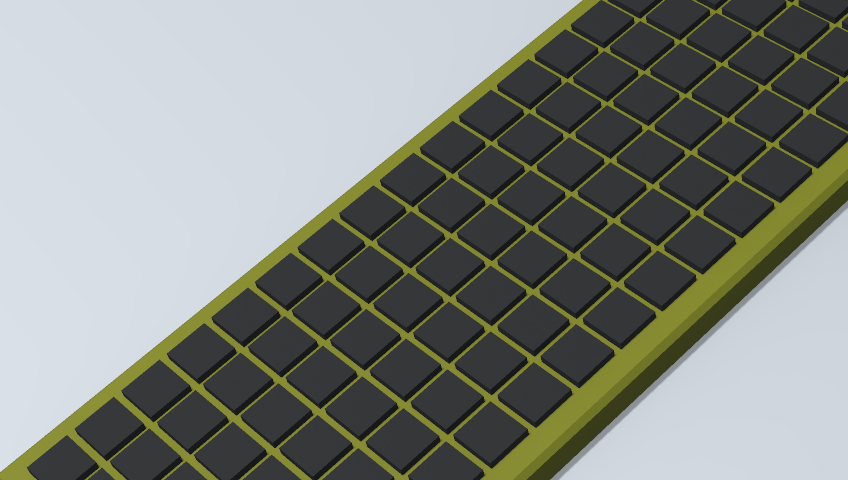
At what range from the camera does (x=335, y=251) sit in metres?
0.611

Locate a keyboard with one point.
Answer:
[503,263]

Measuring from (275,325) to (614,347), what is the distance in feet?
0.360

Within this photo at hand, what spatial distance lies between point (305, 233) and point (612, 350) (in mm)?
119

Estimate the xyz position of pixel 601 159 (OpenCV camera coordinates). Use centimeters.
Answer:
(5.9, -2.7, 61.8)

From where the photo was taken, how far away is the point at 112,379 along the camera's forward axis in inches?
24.16

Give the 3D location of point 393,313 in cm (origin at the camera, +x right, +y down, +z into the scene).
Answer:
(-1.0, 2.3, 59.0)

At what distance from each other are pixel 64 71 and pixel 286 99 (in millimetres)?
95

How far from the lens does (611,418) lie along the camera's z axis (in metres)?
0.565

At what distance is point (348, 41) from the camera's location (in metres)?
0.703

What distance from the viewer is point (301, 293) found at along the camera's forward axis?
602 mm

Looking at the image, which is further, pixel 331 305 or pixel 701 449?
pixel 331 305

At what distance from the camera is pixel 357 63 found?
0.694 meters

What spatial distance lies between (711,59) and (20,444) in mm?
269

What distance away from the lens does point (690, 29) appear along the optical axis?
65.4 centimetres

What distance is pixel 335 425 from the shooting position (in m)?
0.568

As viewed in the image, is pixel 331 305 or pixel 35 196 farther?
pixel 35 196

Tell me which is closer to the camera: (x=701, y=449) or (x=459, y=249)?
(x=701, y=449)
